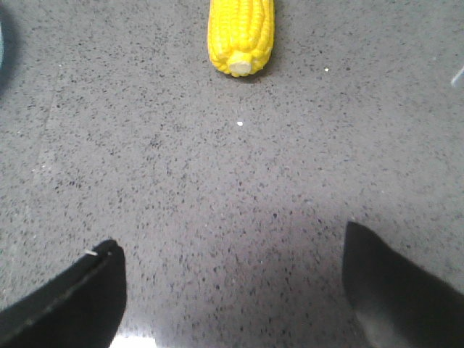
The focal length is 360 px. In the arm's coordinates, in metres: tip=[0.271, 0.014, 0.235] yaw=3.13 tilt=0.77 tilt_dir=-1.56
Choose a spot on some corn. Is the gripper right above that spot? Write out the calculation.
Corn: at (241, 25)
Spot straight below the gripper: (242, 292)
Gap right in the picture ≈ 0.004 m
Gap up in the picture ≈ 0.176 m
Picture right, in the arm's axes = (cos(yaw), sin(yaw)) = (cos(3.13), sin(3.13)) = (-1.000, 0.012)
Picture up, in the arm's axes = (-sin(yaw), cos(yaw)) = (-0.012, -1.000)
Move = gap right * picture right + gap up * picture up = 0.004 * (-1.000, 0.012) + 0.176 * (-0.012, -1.000) = (-0.006, -0.176) m
Target = tip + move = (0.271, 0.014) + (-0.006, -0.176) = (0.265, -0.162) m
Length of the move = sqrt((-0.006)^2 + (-0.176)^2) = 0.176 m
Lined up (within 0.02 m)? 0.176 >= 0.02, so no
